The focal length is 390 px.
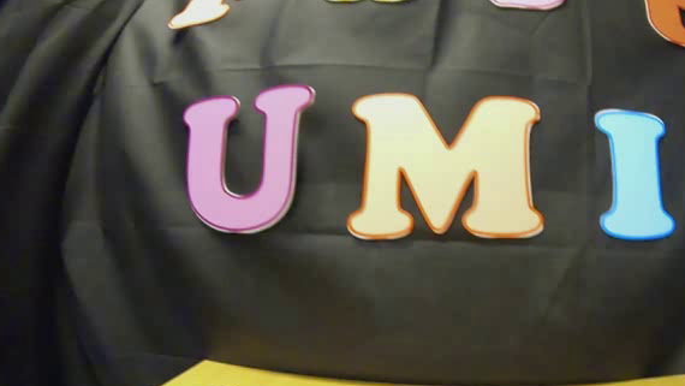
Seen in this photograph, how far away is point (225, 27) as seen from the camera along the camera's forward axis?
80.8 cm

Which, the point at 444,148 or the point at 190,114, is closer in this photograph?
the point at 444,148

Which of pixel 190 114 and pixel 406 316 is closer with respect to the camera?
pixel 406 316

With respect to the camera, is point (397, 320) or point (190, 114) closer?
point (397, 320)

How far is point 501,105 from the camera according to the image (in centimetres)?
59.5

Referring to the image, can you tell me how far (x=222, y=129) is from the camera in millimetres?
748

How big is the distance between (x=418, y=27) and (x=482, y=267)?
52.2cm

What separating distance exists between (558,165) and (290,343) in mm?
616

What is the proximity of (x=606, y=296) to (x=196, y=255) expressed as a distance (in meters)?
0.793

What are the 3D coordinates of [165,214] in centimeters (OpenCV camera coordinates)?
(-39.5, 3.2, 78.6)

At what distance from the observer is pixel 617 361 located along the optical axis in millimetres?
501

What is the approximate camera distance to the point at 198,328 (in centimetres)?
76.5

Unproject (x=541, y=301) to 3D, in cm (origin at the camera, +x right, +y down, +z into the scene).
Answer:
(32.7, 20.1, 55.2)

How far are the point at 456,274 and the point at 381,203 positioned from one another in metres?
0.185

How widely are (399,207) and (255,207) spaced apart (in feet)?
0.888

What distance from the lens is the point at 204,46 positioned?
0.812 metres

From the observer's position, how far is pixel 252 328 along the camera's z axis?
2.371 ft

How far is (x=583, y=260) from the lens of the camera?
1.738 feet

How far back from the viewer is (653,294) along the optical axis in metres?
0.487

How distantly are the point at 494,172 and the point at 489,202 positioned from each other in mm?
58

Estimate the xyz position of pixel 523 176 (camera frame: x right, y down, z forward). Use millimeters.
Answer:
(289, -39, 577)
